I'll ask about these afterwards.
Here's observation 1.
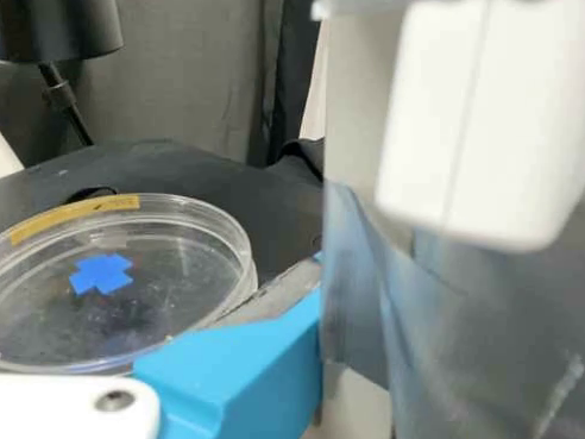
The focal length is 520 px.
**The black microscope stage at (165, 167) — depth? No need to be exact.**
276 millimetres

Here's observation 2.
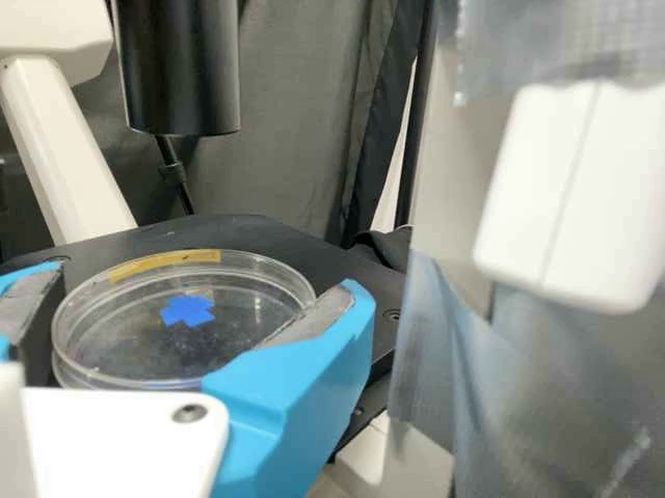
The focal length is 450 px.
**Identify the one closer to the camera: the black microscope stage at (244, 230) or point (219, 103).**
Point (219, 103)

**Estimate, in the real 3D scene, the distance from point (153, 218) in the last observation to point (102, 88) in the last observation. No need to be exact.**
227 millimetres

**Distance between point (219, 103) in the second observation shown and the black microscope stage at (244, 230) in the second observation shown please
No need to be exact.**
123 millimetres

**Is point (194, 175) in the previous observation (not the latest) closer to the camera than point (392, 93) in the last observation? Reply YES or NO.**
YES

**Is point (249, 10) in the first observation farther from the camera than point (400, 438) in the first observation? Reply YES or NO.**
YES

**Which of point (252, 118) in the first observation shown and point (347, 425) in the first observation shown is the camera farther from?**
Point (252, 118) in the first observation shown

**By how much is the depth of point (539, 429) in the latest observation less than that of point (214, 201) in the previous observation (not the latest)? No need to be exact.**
162 millimetres

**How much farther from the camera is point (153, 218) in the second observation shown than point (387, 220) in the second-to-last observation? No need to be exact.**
734 millimetres

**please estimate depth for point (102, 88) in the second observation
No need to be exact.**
727 millimetres

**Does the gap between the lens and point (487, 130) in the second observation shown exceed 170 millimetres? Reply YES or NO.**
NO

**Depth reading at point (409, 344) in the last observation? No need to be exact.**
112 millimetres

